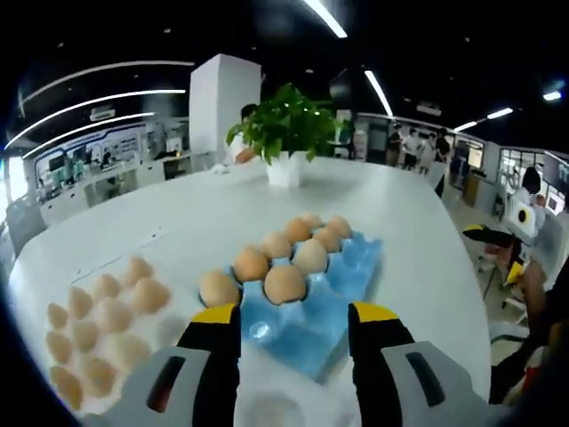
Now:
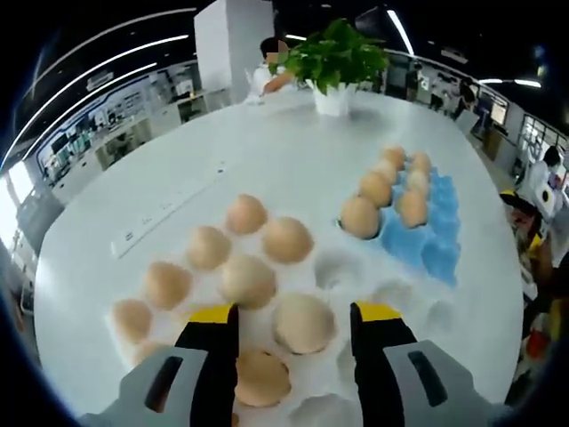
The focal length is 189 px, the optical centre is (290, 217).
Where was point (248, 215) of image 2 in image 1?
[132, 274]
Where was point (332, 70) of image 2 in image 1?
[274, 139]
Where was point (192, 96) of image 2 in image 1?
[178, 156]
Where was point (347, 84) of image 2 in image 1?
[291, 153]
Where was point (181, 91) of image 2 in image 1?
[170, 148]
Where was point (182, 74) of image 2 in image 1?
[176, 130]
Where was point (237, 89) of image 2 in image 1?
[220, 154]
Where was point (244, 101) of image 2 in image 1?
[212, 169]
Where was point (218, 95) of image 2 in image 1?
[202, 158]
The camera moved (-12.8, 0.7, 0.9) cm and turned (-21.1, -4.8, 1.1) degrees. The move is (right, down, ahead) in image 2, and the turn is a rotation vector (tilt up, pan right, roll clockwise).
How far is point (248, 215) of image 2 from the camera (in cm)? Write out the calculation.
In image 1: (132, 274)
Lens distortion: too large to triangulate
Depth by eye ~ 17.3 cm
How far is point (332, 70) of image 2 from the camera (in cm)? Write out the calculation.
In image 1: (274, 139)
Lens distortion: too large to triangulate
Depth by eye ~ 40.6 cm
